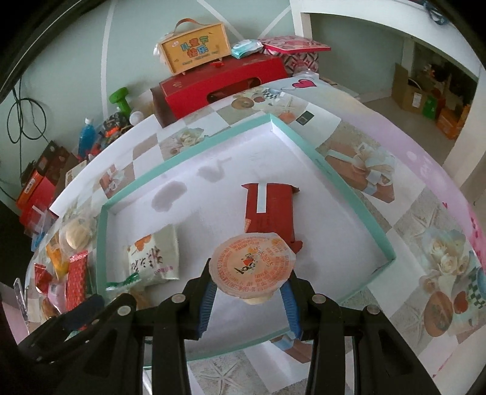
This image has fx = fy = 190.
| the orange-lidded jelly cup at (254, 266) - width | 4.7 centimeters |
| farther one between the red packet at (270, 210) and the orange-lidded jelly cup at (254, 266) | The red packet |
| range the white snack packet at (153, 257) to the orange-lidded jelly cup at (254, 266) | 11.9 centimeters |
